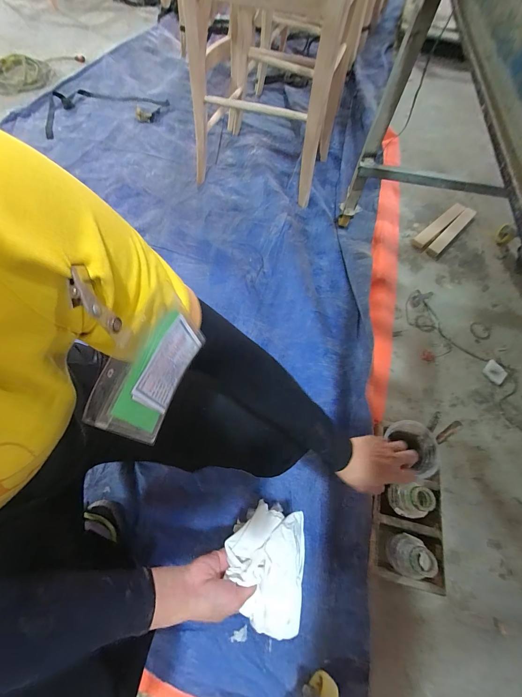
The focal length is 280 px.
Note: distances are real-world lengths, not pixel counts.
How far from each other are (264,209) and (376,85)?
127.9 centimetres

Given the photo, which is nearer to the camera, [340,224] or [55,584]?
[55,584]

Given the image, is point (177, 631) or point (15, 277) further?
point (177, 631)

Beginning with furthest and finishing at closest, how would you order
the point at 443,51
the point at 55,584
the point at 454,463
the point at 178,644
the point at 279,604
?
the point at 443,51 → the point at 454,463 → the point at 178,644 → the point at 279,604 → the point at 55,584

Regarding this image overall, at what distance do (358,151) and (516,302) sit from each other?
892 mm

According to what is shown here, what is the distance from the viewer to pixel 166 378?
0.23m

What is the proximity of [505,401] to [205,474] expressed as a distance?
0.88 m

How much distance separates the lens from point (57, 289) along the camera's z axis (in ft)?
0.46

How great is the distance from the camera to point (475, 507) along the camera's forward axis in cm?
69.5

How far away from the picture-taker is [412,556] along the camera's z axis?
474 millimetres

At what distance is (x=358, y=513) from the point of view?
654 mm

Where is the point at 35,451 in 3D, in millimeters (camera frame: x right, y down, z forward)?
(-166, 76, 208)

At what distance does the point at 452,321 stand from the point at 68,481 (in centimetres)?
109.5

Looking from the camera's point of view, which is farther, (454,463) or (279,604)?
(454,463)

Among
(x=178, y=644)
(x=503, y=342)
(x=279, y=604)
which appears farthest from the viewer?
(x=503, y=342)

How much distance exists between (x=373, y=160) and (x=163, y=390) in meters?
0.99

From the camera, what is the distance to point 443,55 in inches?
62.26

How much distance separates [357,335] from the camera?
875 mm

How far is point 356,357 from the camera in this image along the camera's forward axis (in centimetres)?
84.8

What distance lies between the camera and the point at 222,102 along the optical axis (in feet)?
3.11

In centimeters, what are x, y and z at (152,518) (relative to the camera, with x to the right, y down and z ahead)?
(-24.5, 38.4, 63.8)

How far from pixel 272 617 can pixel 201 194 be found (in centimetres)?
131.9

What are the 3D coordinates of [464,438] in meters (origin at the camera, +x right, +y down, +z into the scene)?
(0.551, 0.243, 0.765)
